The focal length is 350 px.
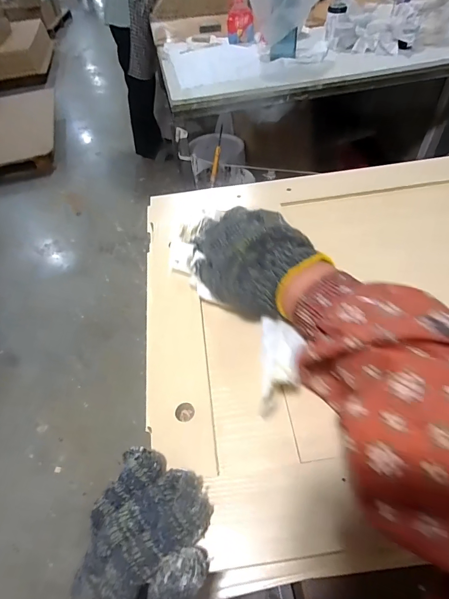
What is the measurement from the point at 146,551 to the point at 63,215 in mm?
2223

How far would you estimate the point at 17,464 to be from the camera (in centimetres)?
126.8

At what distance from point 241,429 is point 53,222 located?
2157 mm

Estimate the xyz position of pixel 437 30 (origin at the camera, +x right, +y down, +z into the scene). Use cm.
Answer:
(75.1, -95.2, 123.2)

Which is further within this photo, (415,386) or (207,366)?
(207,366)

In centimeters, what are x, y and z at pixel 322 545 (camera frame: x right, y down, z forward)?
(5.9, 14.8, 21.6)

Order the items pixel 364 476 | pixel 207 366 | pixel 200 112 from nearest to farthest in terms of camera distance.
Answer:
1. pixel 364 476
2. pixel 207 366
3. pixel 200 112

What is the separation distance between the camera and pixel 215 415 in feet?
0.903

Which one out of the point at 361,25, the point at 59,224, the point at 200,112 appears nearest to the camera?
the point at 200,112

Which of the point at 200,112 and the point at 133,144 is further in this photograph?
the point at 133,144

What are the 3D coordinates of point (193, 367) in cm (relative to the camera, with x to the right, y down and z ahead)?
(-2.6, 5.7, 29.9)

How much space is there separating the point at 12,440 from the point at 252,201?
137.4cm

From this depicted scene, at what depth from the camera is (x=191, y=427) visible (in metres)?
0.268

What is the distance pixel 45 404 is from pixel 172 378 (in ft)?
4.446

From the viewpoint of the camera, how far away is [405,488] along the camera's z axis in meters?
0.169

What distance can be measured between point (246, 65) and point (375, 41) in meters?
0.462

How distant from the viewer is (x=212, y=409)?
27.8 cm

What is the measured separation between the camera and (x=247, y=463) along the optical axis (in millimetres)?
252

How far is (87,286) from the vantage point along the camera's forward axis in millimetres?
1889

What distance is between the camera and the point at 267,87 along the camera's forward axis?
3.681 ft

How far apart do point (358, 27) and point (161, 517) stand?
5.276ft

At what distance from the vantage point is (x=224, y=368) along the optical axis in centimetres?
30.0

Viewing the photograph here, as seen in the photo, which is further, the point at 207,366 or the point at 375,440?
the point at 207,366
